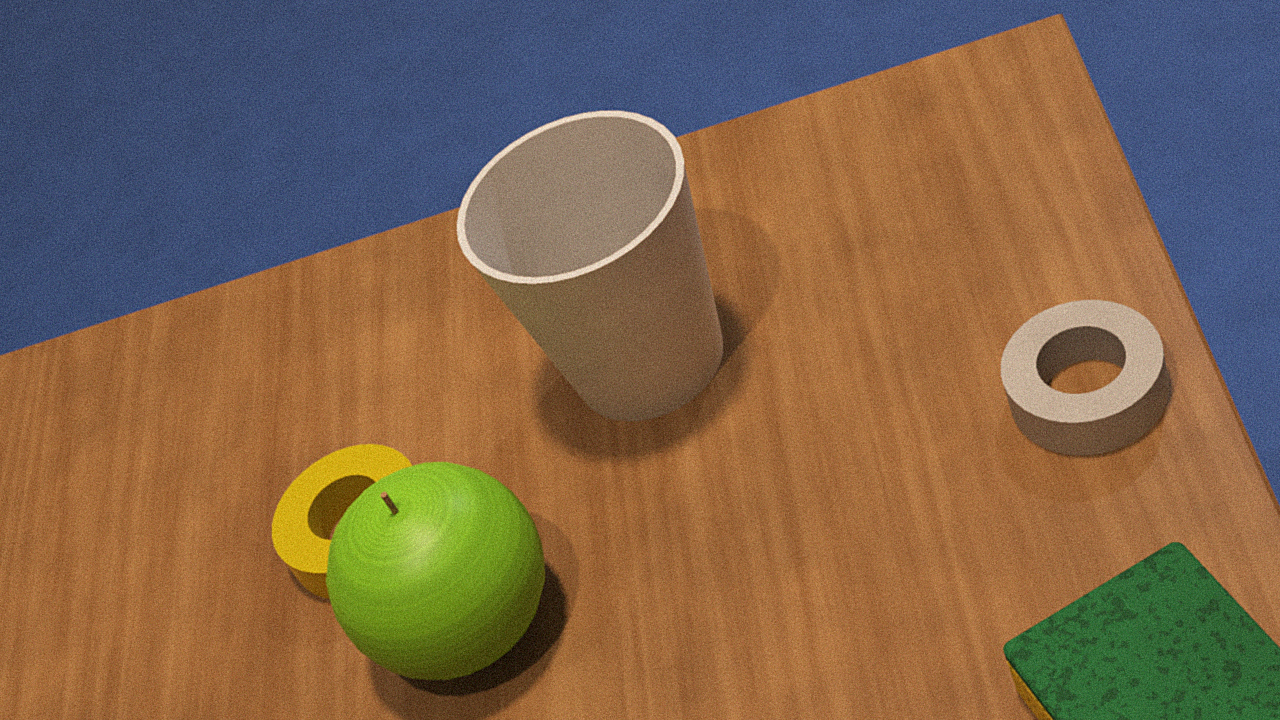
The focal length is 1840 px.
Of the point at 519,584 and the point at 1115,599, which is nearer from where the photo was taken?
the point at 1115,599

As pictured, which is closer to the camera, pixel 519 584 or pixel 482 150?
pixel 519 584

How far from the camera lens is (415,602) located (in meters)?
0.635

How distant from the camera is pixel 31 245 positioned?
254.6cm

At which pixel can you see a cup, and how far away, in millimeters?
[577, 217], 747 millimeters

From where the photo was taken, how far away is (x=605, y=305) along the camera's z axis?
677mm

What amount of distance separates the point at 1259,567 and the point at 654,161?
270 mm

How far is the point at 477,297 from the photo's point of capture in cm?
82.1

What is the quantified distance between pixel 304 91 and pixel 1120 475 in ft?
6.809

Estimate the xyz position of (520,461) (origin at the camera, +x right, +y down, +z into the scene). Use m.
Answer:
(-0.048, 0.041, 0.747)

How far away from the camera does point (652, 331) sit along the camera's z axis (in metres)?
0.697

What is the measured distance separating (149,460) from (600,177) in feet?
0.814

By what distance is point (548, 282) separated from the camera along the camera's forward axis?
2.177 ft

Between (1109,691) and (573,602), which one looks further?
(573,602)

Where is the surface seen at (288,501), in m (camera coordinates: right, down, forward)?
(-0.142, 0.057, 0.747)

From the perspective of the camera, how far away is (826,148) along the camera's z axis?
0.811 meters

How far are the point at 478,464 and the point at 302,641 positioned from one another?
10.0cm

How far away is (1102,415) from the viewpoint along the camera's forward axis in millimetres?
645
